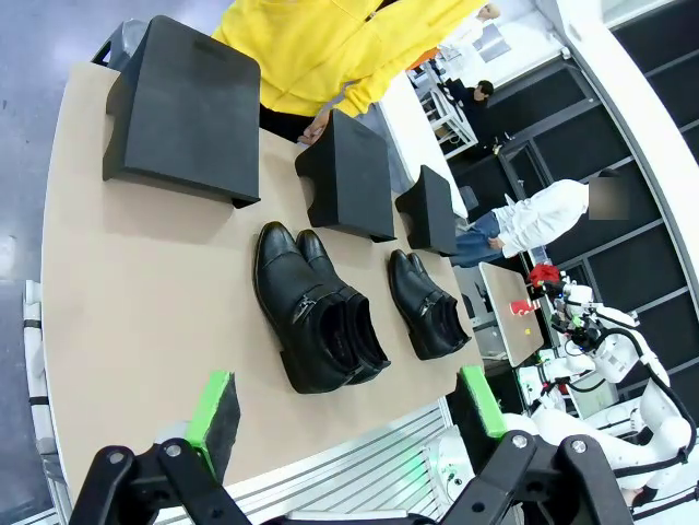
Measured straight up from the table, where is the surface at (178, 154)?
It's 7.0 centimeters up.

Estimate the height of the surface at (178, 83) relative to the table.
It's 9.4 centimeters up.

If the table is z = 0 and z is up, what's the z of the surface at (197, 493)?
Its height is 32.5 centimeters.

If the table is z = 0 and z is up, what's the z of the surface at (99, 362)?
It's 0.0 centimeters up.

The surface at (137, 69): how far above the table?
It's 8.6 centimeters up.

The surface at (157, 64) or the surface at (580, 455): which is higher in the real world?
It's the surface at (580, 455).

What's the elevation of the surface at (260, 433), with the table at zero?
It's 0.0 centimeters up.

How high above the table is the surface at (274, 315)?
It's 2.0 centimeters up.

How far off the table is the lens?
It's 41.6 centimeters up.

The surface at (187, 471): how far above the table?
It's 31.8 centimeters up.

